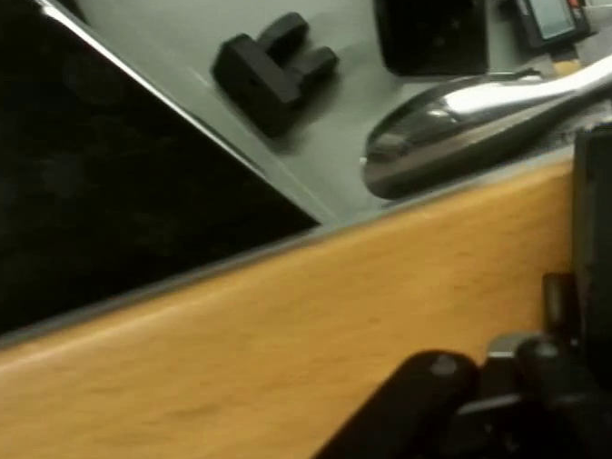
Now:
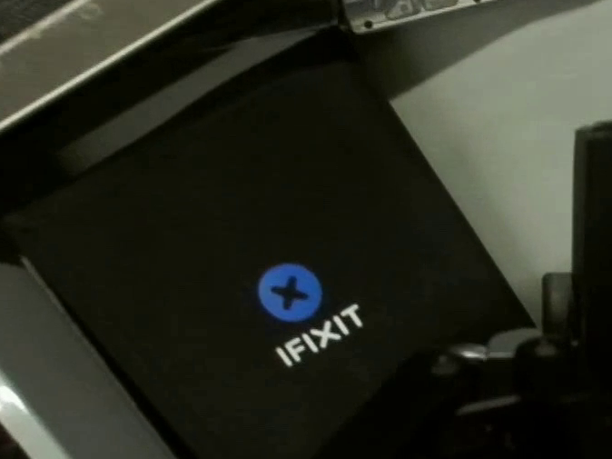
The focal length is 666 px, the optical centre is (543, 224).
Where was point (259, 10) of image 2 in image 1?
out of view
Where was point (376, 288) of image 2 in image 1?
out of view
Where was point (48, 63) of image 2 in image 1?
out of view
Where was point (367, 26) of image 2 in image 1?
out of view
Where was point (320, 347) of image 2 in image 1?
out of view
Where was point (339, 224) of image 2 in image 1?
out of view
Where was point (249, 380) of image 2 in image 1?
out of view
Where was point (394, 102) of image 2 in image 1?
out of view
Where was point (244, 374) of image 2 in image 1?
out of view
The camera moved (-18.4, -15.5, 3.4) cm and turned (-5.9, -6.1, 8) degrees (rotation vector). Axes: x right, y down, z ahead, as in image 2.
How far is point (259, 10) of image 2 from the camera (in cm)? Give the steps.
Match in image 1: out of view, so can't triangulate
Depth ≈ 23.6 cm
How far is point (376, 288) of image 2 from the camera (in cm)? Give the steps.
Match in image 1: out of view, so can't triangulate
Depth ≈ 23.3 cm
